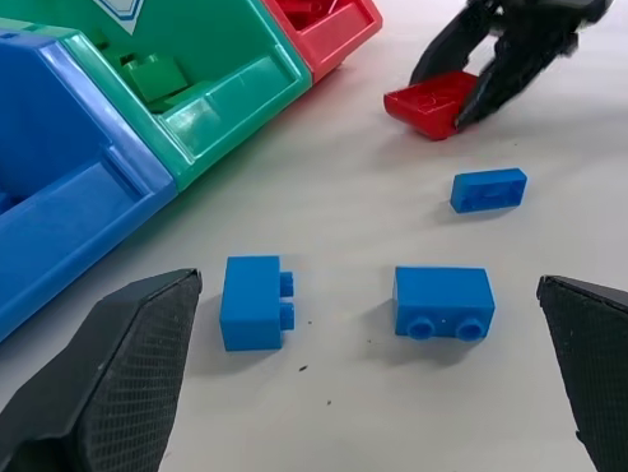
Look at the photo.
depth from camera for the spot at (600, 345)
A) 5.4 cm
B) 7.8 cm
B) 7.8 cm
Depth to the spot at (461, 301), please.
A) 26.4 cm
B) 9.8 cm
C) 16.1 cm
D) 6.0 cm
C) 16.1 cm
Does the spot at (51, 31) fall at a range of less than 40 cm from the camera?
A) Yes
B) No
A) Yes
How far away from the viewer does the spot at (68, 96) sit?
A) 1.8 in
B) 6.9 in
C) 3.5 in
B) 6.9 in
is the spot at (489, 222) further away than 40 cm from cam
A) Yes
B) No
B) No
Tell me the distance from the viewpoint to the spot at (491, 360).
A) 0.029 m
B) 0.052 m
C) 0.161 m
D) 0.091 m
C) 0.161 m
